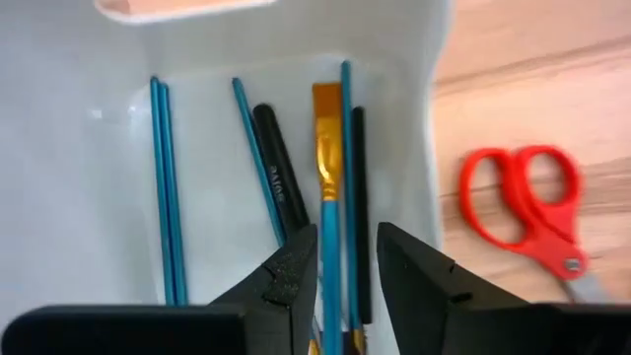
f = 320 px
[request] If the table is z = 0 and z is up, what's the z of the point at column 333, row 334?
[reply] Roughly 2.4cm.
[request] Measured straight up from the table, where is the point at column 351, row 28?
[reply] Roughly 0.0cm.
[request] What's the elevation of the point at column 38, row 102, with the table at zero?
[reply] Roughly 2.1cm.
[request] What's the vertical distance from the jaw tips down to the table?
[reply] Roughly 5.0cm.
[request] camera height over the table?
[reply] Roughly 15.8cm.
